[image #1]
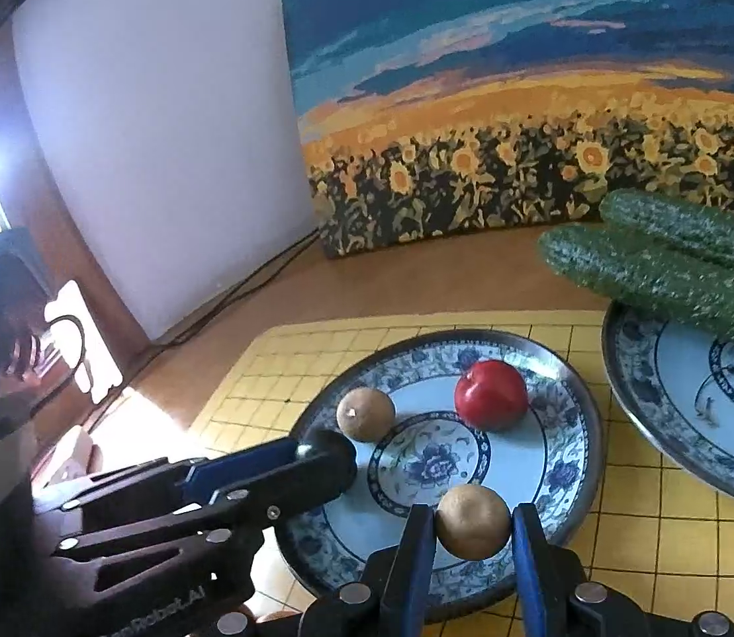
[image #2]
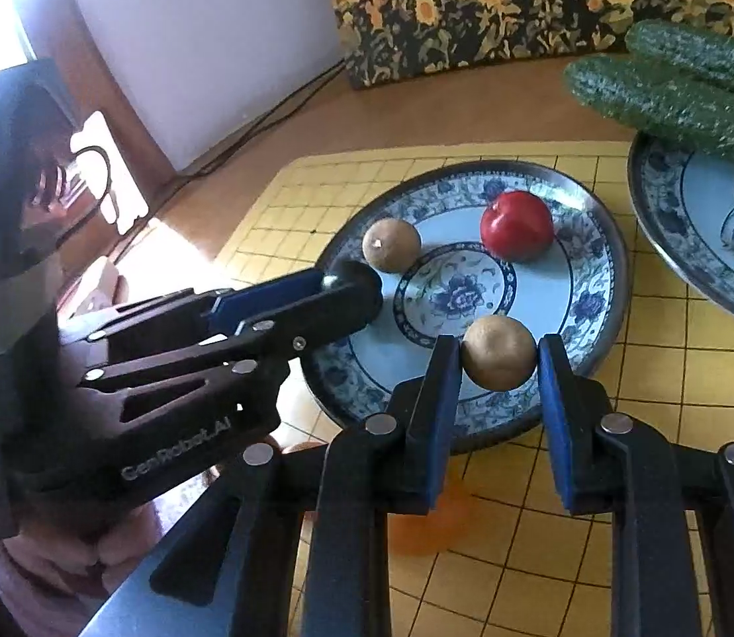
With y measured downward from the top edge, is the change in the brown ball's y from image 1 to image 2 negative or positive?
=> Negative.
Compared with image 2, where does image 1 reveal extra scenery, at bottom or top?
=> Top.
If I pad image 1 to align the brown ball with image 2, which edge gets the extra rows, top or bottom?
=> Bottom.
